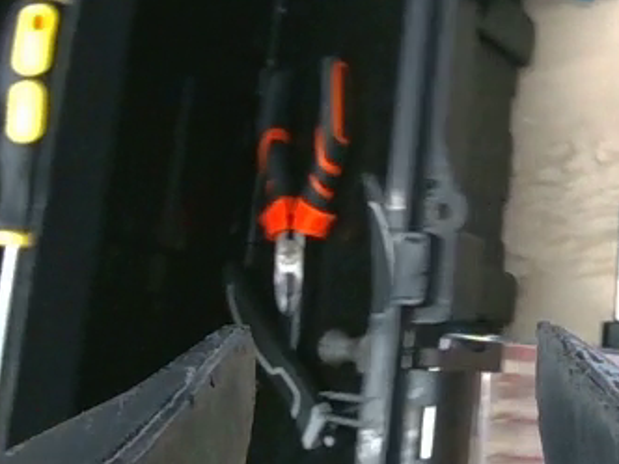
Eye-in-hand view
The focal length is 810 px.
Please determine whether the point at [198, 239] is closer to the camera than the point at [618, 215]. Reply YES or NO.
NO.
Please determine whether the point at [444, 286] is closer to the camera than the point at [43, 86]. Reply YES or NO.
YES.
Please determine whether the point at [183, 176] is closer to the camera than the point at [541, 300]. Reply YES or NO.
NO.
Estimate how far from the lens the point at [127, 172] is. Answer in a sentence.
Looking through the camera, the point at [127, 172] is about 0.400 meters away.
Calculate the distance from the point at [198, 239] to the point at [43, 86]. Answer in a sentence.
The real-world distance between the point at [198, 239] and the point at [43, 86] is approximately 0.132 meters.
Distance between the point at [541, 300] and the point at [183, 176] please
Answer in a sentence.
Measured point to point, the point at [541, 300] and the point at [183, 176] are 0.194 meters apart.
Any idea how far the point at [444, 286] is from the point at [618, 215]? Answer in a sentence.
The point at [444, 286] and the point at [618, 215] sit about 0.116 meters from each other.
